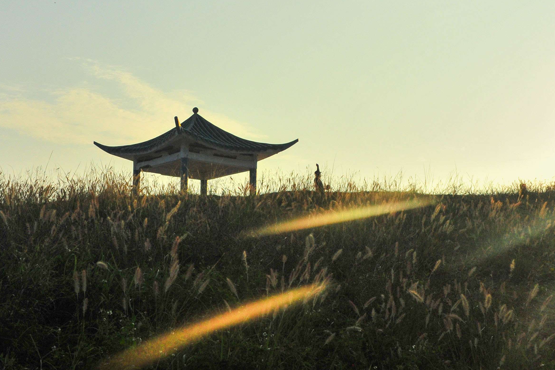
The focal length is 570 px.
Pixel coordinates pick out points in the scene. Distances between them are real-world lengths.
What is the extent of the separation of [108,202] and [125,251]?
244 cm

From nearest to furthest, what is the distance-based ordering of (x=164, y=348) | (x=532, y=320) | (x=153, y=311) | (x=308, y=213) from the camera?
(x=164, y=348) < (x=153, y=311) < (x=532, y=320) < (x=308, y=213)

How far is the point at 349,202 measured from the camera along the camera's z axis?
28.2 ft

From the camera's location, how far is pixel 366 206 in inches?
335

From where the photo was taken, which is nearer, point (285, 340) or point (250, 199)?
point (285, 340)

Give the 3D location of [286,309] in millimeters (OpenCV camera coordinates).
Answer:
(74, 935, 4385)

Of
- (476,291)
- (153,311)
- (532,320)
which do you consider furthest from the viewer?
(476,291)

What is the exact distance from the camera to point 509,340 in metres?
4.49

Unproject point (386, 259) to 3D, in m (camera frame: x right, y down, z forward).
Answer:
(1.22, 0.82, 6.35)

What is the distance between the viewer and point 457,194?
12.6 metres

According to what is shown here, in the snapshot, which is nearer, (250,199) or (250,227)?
(250,227)

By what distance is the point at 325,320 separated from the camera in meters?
4.63

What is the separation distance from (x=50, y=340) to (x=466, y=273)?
4673mm

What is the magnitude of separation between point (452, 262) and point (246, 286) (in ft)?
10.5

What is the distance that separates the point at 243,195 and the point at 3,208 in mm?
3205

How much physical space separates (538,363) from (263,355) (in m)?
2.31

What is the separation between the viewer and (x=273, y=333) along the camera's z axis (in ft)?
13.0

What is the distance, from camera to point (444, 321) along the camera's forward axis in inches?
178

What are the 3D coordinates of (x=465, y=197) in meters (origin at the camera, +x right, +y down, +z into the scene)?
(4.05, 0.27, 12.11)

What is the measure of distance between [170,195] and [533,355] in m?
5.40

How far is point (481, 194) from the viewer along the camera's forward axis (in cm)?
1347

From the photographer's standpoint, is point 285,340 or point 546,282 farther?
point 546,282

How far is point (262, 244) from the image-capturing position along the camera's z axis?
6.28 metres
